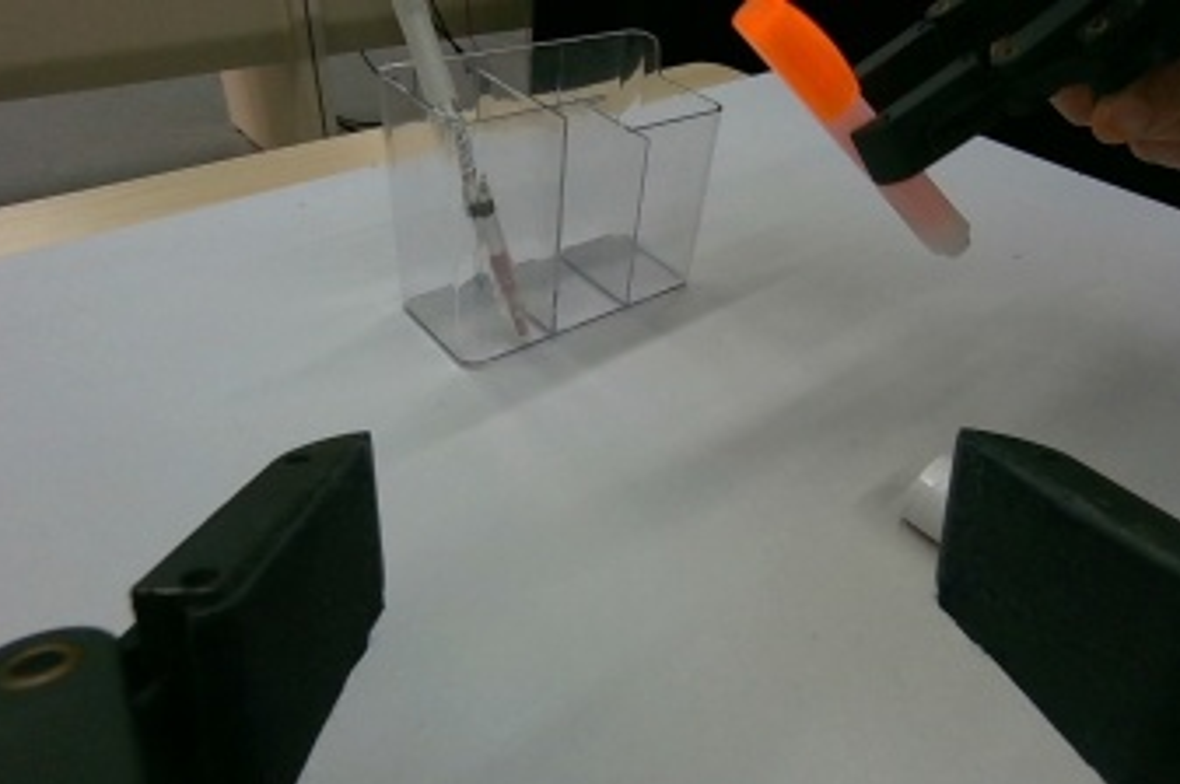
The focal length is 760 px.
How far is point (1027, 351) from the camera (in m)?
0.36
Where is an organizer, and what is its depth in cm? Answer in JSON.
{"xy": [590, 131], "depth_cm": 27.2}
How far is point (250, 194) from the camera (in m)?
0.45
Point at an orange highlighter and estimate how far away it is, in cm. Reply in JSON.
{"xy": [835, 99], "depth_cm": 23.1}
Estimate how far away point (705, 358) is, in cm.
33.3
